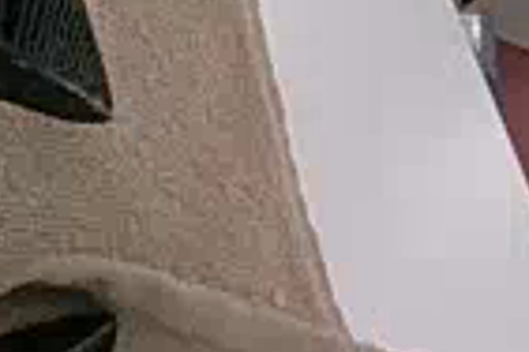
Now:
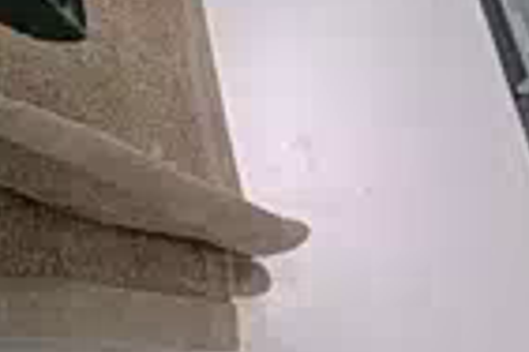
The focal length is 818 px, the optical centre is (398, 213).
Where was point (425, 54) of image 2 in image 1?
out of view
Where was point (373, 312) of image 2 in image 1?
out of view
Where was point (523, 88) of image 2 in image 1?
out of view
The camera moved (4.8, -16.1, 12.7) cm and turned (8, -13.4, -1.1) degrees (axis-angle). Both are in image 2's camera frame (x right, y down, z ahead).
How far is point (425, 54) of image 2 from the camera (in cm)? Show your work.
Same point in image 1: out of view, so can't triangulate
Depth by eye ≈ 42.2 cm
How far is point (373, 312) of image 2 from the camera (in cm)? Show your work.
Same point in image 1: out of view, so can't triangulate
Depth by eye ≈ 31.2 cm
